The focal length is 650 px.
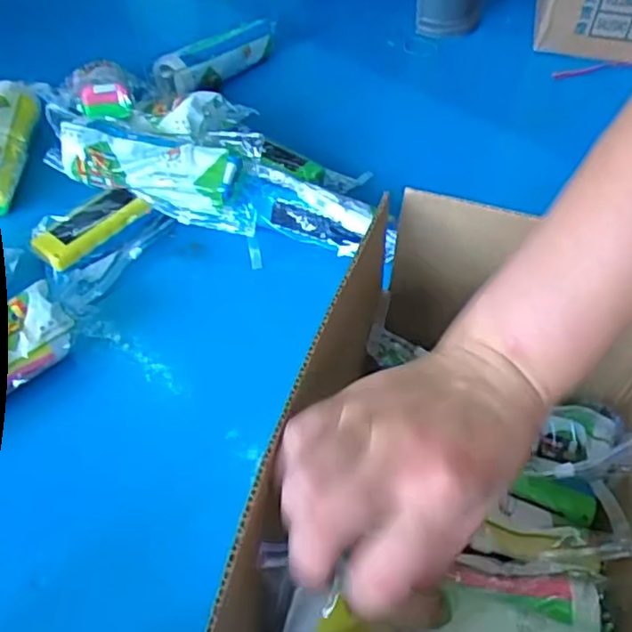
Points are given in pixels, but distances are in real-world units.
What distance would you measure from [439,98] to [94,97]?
1.377 feet

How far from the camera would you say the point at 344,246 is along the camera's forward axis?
0.589 m

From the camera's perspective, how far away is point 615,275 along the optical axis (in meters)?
0.272

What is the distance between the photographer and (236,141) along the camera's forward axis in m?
0.576

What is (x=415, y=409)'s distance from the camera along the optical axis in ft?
0.844

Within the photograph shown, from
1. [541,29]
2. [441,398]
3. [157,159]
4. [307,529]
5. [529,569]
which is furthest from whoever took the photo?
[541,29]

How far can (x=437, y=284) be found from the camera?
0.415 m

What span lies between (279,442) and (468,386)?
0.268 ft

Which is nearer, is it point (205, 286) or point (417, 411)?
point (417, 411)

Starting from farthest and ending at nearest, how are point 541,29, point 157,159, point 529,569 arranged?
point 541,29 > point 157,159 > point 529,569

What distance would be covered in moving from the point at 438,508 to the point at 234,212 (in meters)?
0.404

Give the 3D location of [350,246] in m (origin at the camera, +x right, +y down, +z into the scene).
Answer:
(0.031, -0.063, 0.586)

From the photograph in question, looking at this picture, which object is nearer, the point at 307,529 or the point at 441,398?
the point at 307,529

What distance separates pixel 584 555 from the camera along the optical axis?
1.213 feet

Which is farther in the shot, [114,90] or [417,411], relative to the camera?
[114,90]

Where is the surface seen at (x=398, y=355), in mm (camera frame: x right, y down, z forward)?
(55, 26, 433)

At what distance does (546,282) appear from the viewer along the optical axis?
0.916 ft

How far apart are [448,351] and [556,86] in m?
0.655

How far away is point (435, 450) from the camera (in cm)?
24.2

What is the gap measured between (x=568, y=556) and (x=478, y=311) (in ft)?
0.574

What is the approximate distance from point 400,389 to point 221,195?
348 millimetres

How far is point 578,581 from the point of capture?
1.176 ft

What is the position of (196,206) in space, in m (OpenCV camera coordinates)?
(-0.108, -0.098, 0.583)
